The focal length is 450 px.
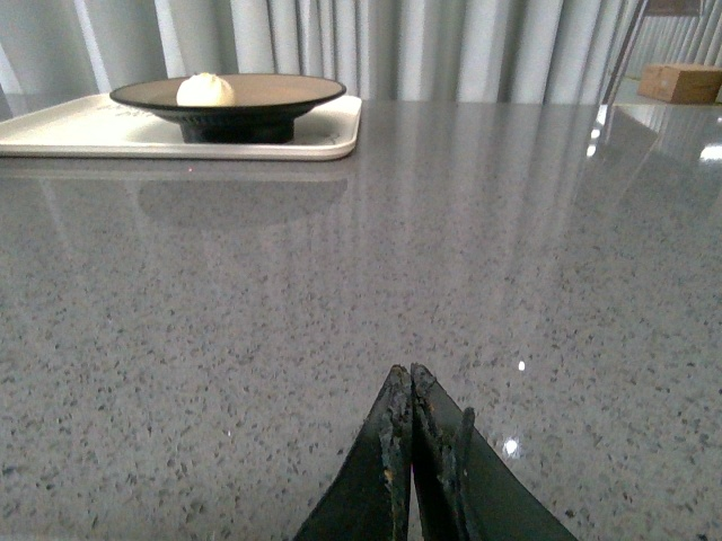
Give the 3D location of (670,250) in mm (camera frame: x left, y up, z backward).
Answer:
(-184, 15, -264)

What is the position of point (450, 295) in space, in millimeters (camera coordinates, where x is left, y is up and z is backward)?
(-44, -10, -223)

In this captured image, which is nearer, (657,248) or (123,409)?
(123,409)

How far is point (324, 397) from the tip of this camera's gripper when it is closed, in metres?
0.07

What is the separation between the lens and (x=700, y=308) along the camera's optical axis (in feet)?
0.70

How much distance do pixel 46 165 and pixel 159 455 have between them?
1.262 feet

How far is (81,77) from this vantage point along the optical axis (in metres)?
0.73

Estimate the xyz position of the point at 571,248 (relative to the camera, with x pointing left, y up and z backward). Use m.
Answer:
(-0.125, 0.016, -0.267)

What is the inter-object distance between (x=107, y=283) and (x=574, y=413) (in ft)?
0.74

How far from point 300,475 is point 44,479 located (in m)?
0.08

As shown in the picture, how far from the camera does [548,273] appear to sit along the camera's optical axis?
0.796ft

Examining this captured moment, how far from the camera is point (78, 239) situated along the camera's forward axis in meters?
0.28

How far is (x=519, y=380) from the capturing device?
0.17 m

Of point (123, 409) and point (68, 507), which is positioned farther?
point (123, 409)

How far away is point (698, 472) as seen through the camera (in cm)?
13.8

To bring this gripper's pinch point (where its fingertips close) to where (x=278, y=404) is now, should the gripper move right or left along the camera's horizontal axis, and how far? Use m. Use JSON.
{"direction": "left", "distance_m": 0.038}

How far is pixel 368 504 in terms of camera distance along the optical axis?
6.1 cm

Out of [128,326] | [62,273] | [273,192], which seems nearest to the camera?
[128,326]

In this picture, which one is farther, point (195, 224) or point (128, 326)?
point (195, 224)

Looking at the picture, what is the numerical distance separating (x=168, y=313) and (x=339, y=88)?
0.35m

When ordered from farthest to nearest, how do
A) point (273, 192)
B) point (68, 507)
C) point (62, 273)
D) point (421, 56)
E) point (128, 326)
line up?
point (421, 56), point (273, 192), point (62, 273), point (128, 326), point (68, 507)

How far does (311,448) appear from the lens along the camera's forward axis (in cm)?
14.6

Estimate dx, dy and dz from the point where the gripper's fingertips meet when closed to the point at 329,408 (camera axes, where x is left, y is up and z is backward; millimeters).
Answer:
(19, -25, -60)

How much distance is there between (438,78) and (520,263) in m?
0.54

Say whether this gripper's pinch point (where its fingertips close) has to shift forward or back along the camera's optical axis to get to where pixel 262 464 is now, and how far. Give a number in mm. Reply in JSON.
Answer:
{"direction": "forward", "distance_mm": 41}

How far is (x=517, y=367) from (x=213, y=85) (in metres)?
0.39

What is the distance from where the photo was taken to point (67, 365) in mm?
180
